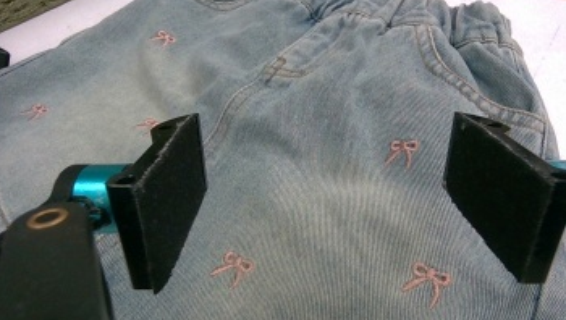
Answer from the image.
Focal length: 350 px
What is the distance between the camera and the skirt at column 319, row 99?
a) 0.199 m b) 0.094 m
a) 0.199 m
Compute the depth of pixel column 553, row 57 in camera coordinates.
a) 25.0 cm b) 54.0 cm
a) 25.0 cm
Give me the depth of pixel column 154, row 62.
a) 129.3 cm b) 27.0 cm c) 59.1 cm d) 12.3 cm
b) 27.0 cm
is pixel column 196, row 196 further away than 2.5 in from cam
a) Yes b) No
a) Yes
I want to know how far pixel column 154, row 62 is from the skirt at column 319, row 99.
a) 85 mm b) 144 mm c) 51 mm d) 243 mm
b) 144 mm
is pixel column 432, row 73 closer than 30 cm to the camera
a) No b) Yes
b) Yes
